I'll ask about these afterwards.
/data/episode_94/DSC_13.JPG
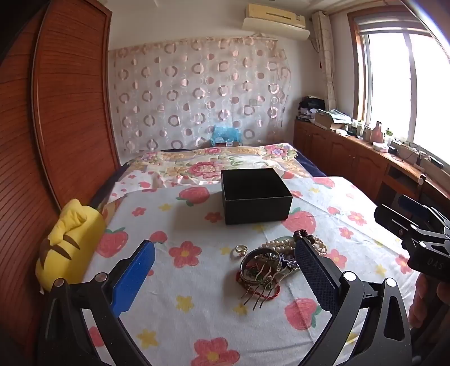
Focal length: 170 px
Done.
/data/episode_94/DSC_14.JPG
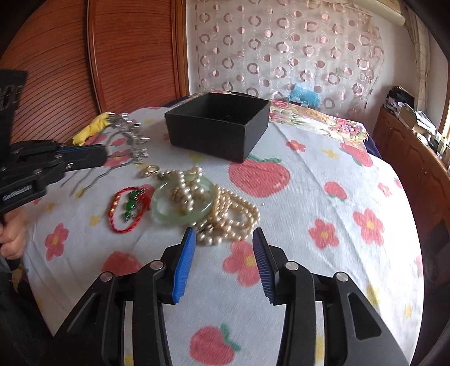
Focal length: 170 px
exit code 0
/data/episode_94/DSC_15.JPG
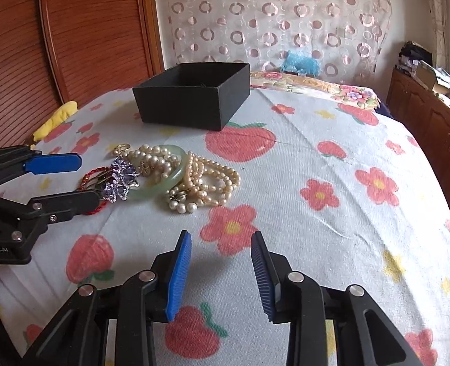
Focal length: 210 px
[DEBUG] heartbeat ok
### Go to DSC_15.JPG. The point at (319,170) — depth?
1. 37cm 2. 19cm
2

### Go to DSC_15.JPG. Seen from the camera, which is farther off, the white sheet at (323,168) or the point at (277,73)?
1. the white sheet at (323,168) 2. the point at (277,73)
2

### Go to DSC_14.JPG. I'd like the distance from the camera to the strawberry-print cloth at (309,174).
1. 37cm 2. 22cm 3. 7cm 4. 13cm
2

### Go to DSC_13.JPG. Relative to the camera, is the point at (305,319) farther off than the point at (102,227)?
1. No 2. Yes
1

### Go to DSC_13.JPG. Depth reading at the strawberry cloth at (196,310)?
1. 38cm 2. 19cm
2

